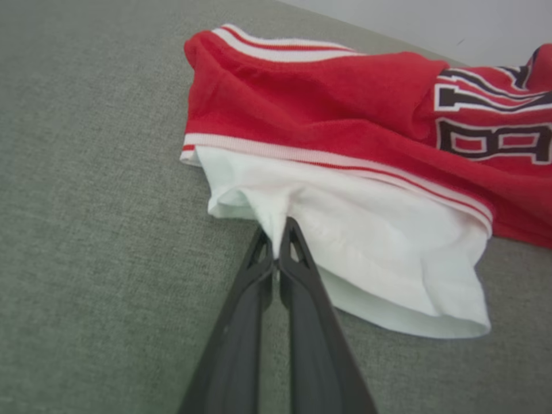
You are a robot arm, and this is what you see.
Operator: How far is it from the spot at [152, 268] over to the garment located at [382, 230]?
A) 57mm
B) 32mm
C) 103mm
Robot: C) 103mm
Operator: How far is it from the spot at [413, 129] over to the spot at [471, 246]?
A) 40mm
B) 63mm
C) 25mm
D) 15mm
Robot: B) 63mm
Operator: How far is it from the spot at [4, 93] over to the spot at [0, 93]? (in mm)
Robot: 2mm.
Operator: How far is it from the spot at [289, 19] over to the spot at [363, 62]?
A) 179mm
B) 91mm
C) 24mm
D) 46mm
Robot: A) 179mm
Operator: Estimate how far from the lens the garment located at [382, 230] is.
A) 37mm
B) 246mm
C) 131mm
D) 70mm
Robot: C) 131mm
